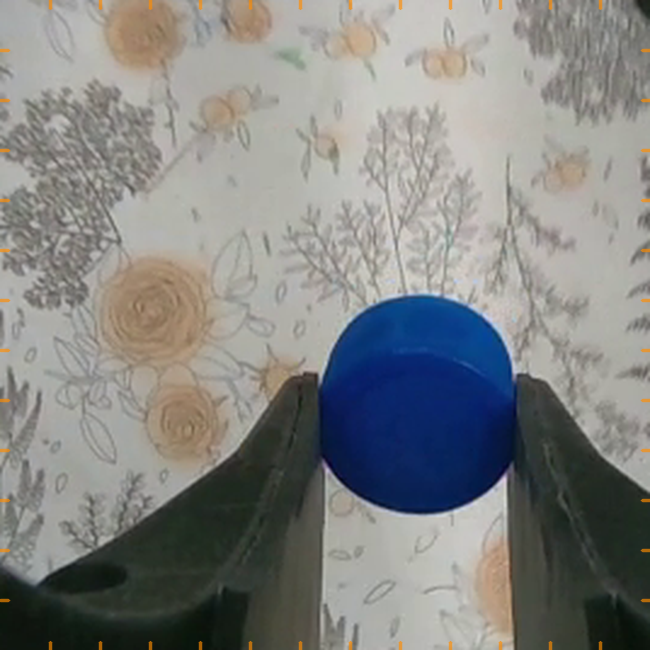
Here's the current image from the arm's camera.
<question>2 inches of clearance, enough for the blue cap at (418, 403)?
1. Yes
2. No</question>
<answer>1</answer>
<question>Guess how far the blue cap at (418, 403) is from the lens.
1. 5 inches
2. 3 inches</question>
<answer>1</answer>
